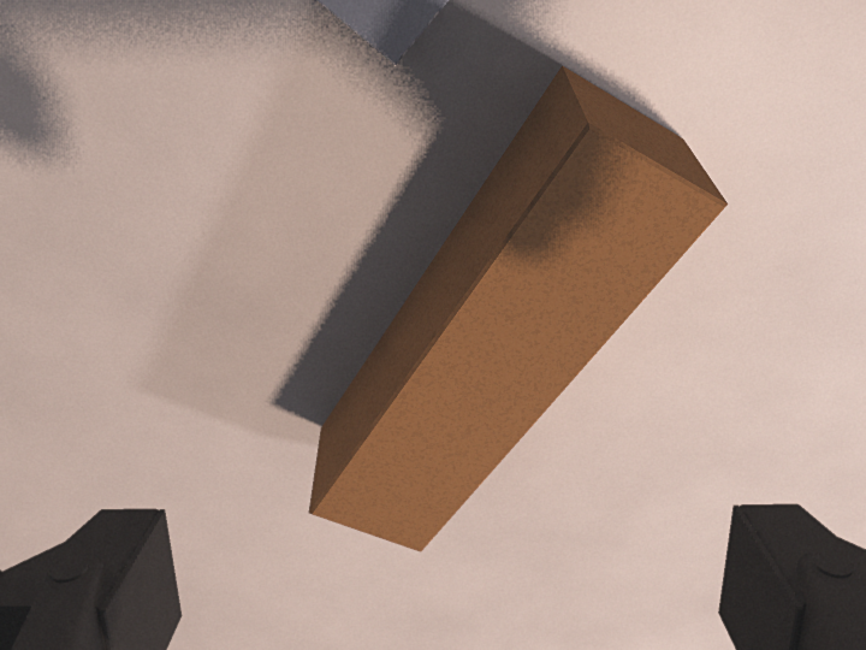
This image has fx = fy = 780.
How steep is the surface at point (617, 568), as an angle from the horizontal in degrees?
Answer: 0°
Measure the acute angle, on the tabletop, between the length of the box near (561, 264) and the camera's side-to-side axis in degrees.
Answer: 60°
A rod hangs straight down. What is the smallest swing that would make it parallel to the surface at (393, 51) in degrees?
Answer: 89°
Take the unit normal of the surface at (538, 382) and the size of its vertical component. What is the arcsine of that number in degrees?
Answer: 90°
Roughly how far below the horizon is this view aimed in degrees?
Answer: 54°
